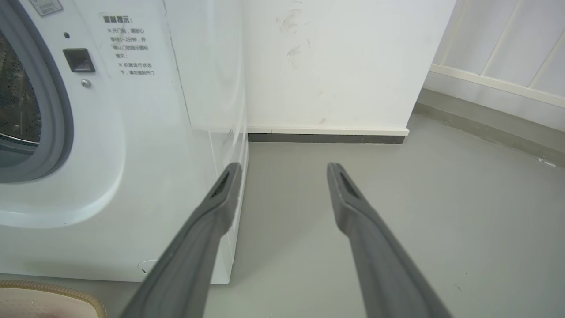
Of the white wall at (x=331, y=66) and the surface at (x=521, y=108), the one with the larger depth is the surface at (x=521, y=108).
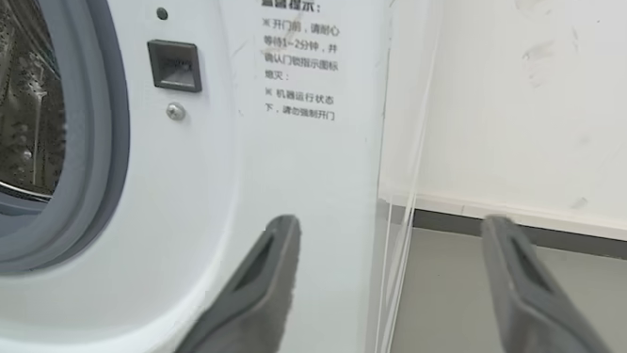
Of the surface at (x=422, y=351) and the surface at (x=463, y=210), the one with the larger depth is the surface at (x=463, y=210).
